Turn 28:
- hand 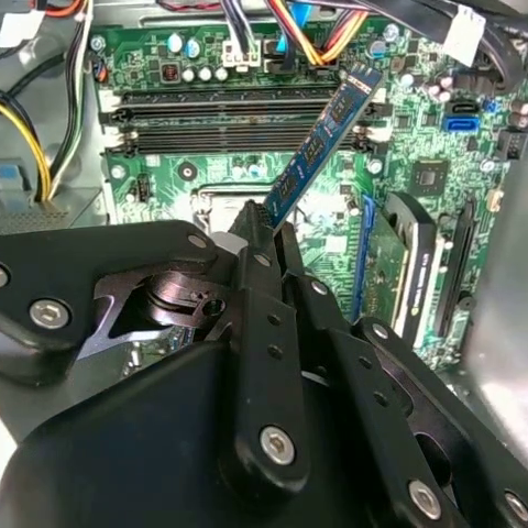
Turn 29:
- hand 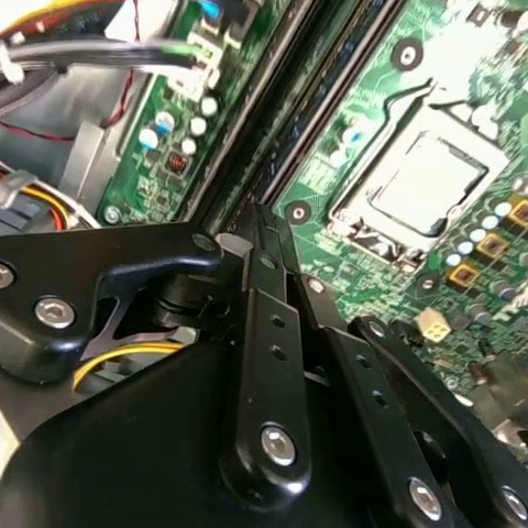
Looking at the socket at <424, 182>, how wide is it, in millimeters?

66 millimetres

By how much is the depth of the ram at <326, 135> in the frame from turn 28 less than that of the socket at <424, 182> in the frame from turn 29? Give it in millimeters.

32 millimetres

